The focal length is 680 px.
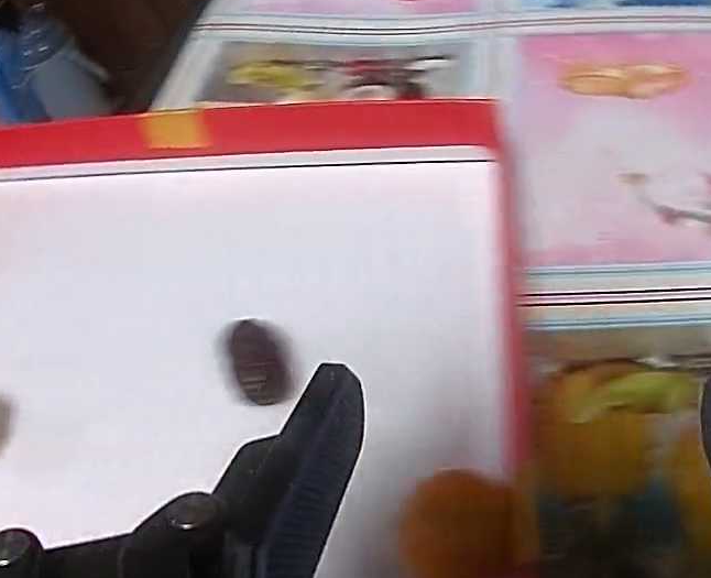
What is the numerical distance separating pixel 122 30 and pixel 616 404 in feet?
5.132

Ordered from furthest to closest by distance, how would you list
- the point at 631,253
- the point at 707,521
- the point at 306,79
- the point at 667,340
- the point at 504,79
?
the point at 306,79 > the point at 504,79 > the point at 631,253 > the point at 667,340 > the point at 707,521

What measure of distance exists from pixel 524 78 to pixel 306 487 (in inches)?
8.72

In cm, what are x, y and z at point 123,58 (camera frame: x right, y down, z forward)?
(-59.4, -53.1, 154.0)

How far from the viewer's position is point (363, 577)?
17.0 centimetres

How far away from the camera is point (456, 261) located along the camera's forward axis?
0.716ft

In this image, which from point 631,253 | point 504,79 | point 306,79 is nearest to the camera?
point 631,253

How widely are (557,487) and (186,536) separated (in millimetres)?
125

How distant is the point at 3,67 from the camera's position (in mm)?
1395

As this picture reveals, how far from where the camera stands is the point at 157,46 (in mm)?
1489

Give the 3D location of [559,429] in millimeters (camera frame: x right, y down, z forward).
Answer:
(57, 41, 185)

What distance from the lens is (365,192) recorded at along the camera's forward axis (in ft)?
0.787

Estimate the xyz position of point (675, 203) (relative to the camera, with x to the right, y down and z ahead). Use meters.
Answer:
(0.111, -0.029, 0.216)

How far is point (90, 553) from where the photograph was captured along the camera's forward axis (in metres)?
0.086

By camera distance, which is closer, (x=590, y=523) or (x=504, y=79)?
(x=590, y=523)

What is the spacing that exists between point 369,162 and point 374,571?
0.142 metres

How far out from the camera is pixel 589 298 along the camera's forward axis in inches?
8.10

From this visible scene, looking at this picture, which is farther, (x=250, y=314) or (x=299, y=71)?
(x=299, y=71)

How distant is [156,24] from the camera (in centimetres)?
144.9

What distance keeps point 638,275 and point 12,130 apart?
0.847ft

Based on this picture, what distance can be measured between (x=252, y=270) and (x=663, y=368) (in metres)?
0.136

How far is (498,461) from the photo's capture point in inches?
7.10

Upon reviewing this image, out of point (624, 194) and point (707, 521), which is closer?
point (707, 521)
